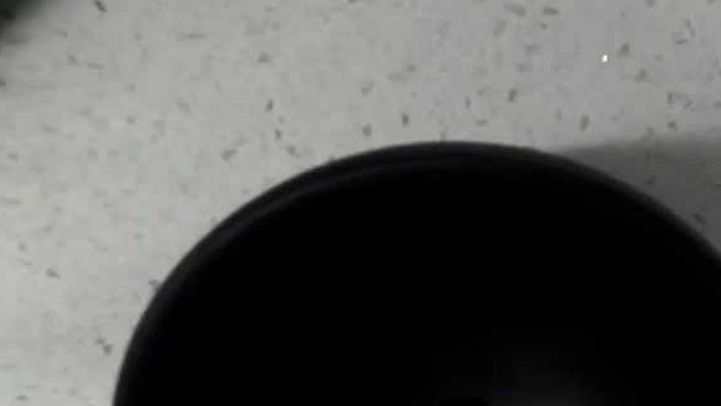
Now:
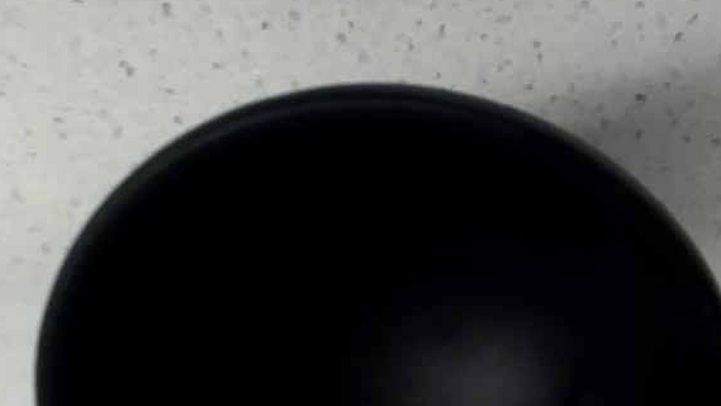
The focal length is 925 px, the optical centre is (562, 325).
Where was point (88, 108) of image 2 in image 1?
[55, 387]
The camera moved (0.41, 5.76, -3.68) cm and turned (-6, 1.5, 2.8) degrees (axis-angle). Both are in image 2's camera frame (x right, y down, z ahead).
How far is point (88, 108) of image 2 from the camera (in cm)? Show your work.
In image 1: (55, 387)
Lens distortion: small
Corrected for the turn = (55, 387) rotated by (6, -1.5, -2.8) degrees = (26, 316)
Shift in y = 316 − 108 = 208 px
Pixels from centre = 316 − 325 = -9 px
Depth = (focal length × move down − pixels from centre × move ahead) / shift = (925 × 5.76 − (-9) × (-3.68)) / 208 = (5328 − 33.12) / 208 = 5294.88 / 208 = 25.5 cm
